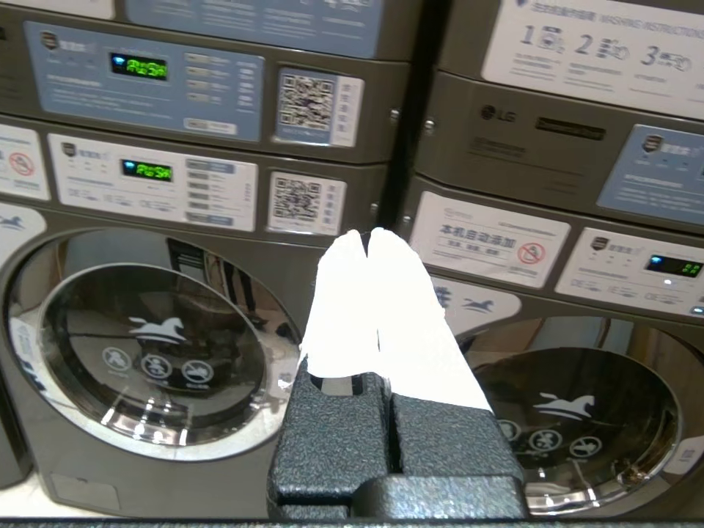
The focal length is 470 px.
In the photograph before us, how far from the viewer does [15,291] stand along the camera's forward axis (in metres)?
0.761

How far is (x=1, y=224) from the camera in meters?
0.686

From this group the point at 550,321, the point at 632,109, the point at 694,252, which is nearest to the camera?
the point at 632,109

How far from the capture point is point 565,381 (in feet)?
2.555

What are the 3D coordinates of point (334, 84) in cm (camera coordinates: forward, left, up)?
(56.8, 2.2, 21.5)

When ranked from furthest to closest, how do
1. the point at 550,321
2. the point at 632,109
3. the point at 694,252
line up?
the point at 550,321 > the point at 694,252 > the point at 632,109

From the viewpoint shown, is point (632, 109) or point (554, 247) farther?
point (554, 247)

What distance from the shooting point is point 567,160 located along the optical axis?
0.573 metres

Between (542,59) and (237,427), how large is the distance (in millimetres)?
796

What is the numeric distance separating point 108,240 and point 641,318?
781 millimetres

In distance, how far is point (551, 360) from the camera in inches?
29.65

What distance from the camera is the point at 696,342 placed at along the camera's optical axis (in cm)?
70.3

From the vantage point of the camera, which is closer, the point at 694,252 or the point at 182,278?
the point at 694,252

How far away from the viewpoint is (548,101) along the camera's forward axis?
541mm

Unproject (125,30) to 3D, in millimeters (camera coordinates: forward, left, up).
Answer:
(530, 261, 269)

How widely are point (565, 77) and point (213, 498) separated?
1.040 meters

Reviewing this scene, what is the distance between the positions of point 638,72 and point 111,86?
0.599 meters

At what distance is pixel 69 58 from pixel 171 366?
0.521 metres

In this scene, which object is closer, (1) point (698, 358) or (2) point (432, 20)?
(2) point (432, 20)

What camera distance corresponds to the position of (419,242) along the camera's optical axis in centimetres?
66.2

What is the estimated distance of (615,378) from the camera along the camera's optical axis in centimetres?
76.6

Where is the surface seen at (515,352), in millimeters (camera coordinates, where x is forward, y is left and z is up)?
(747, -251, -136)

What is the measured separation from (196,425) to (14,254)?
450 mm
